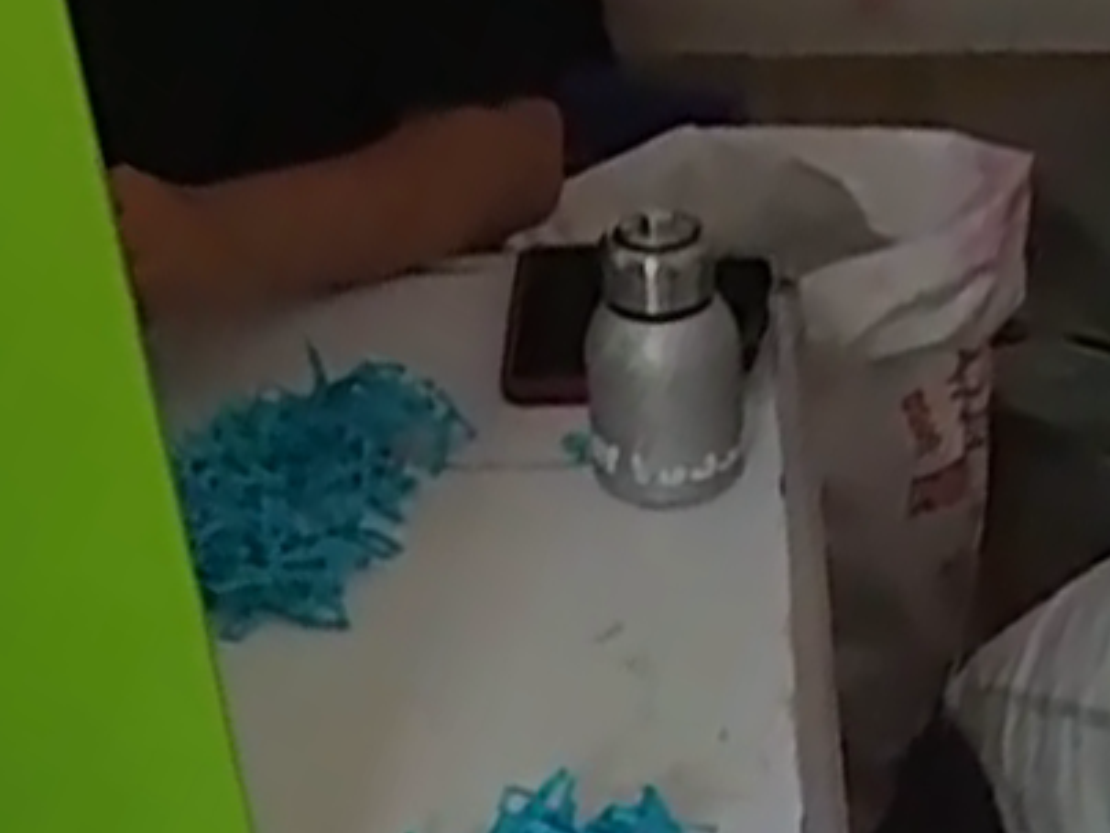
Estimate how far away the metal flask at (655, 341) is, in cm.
91.5
